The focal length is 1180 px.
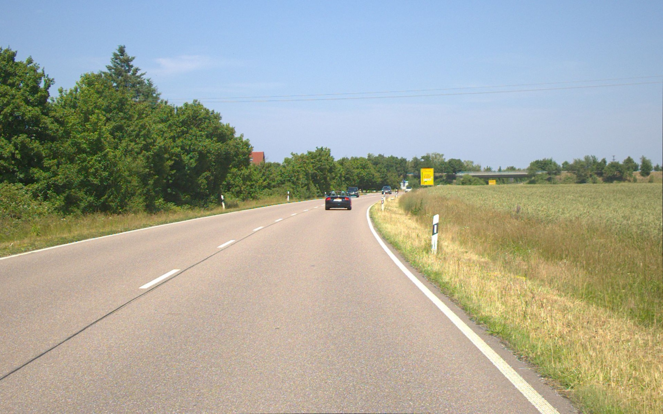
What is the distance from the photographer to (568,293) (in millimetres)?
18561

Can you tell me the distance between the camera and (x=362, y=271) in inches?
834

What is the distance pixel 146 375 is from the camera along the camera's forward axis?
950cm

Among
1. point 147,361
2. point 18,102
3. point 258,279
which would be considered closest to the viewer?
point 147,361

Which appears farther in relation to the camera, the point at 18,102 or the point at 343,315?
the point at 18,102

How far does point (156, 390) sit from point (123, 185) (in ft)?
161

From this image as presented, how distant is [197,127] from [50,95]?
28.8 meters

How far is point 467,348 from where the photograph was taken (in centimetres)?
1128

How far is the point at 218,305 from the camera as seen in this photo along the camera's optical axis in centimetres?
1495

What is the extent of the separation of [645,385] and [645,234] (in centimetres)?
2090

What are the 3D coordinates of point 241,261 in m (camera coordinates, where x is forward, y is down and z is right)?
(23.68, 1.17, -1.75)

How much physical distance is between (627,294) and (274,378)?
8062mm

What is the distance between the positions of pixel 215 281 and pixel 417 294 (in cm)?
378

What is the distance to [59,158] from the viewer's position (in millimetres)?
46471

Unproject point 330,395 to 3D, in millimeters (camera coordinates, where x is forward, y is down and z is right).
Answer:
(8744, 1413, 7)

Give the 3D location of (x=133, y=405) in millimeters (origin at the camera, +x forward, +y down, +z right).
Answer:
(8197, 1399, -1357)

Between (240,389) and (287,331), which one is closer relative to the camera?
(240,389)

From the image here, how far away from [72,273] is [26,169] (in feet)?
90.1

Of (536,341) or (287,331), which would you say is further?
(287,331)

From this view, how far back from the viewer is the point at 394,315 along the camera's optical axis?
14.1 m

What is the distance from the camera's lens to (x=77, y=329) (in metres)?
12.3

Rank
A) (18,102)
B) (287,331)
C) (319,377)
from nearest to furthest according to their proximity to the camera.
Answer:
1. (319,377)
2. (287,331)
3. (18,102)

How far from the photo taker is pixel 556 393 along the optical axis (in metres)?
8.81
